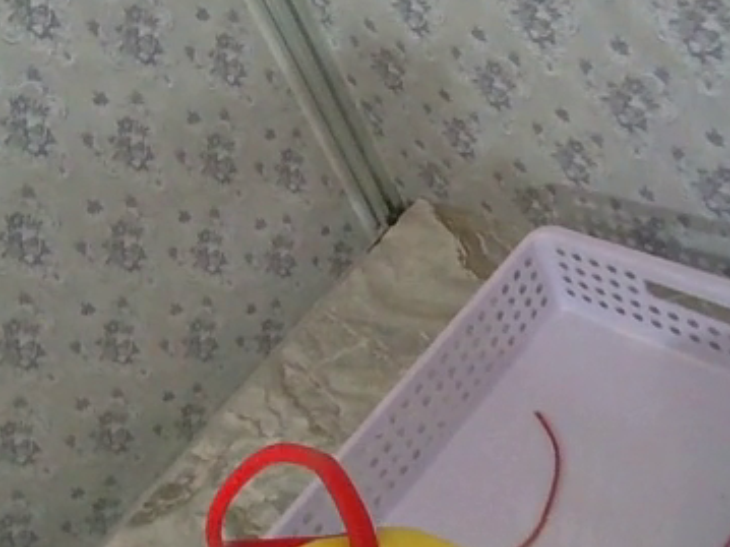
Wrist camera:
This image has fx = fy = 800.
Please report the distance between the lens and the point at column 291, row 251.
~0.807 metres
distance from camera to the point at column 320, row 277?
~0.844 metres
If I'm looking through this camera, how far away is the point at column 552, row 86?
~0.579 metres
what's the real distance the point at column 297, row 287 to the point at column 548, row 352
~0.298 metres
Tell me: the point at column 590, row 277 or the point at column 297, row 287, which is nearer the camera?
the point at column 590, row 277
